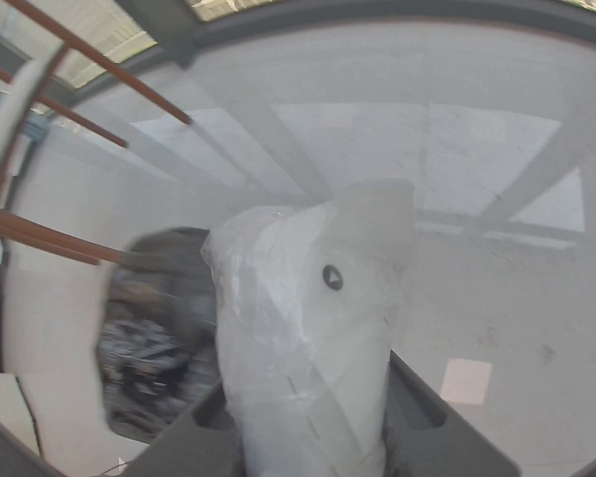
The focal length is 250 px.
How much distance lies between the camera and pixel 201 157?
0.60 meters

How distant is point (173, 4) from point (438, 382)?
118.4cm

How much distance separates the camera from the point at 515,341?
296 millimetres

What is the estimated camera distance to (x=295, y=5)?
20.60 inches

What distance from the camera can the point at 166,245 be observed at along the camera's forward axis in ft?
0.83

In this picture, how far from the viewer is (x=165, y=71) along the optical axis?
0.79 metres

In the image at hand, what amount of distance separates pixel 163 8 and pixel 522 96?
100.3cm

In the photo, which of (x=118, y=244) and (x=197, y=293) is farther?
(x=118, y=244)

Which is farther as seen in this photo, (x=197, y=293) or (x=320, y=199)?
(x=320, y=199)

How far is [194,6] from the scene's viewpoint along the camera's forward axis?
615mm

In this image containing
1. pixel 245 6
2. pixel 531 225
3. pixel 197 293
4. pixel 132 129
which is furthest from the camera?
pixel 132 129

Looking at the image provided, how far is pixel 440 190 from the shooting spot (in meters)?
0.38

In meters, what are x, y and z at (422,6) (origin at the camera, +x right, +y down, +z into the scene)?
(0.293, -0.556, 0.404)

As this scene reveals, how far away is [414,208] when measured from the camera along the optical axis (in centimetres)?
39.3

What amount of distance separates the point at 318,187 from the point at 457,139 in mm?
275

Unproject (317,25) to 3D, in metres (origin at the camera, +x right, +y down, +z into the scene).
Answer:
(0.043, -0.576, 0.538)

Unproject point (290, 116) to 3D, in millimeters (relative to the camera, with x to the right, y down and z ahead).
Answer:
(-21, -267, 515)

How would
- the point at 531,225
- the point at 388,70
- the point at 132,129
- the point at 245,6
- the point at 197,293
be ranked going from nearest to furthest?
the point at 197,293, the point at 531,225, the point at 388,70, the point at 245,6, the point at 132,129

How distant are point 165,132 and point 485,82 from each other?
0.86 m

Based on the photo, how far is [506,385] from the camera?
28.9cm

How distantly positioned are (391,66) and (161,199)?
0.67 m

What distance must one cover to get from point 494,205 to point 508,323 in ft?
0.64

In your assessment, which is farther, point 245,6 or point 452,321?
point 245,6
